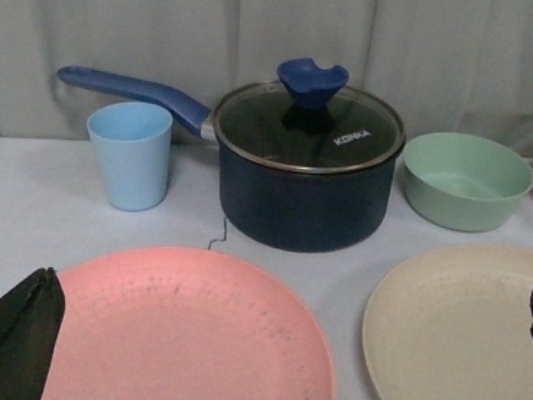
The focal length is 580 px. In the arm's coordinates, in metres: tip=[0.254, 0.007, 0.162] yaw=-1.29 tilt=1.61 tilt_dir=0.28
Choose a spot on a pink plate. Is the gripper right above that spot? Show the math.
Pink plate: at (175, 368)
Spot straight below the gripper: below the picture
Error right in the picture ≈ -0.039 m
Error up in the picture ≈ 0.198 m
Picture right, in the arm's axes = (cos(yaw), sin(yaw)) = (cos(-1.29), sin(-1.29)) = (0.277, -0.961)
Picture up, in the arm's axes = (-sin(yaw), cos(yaw)) = (0.961, 0.277)
Move = error right · picture right + error up · picture up = -0.039 · (0.277, -0.961) + 0.198 · (0.961, 0.277) = (0.179, 0.092) m
Target = tip + move = (0.254, 0.007) + (0.179, 0.092) = (0.433, 0.099) m
Length of the move = √(0.179² + 0.092²) = 0.201 m
Lined up (within 0.02 m)? 0.201 ≥ 0.02, so no
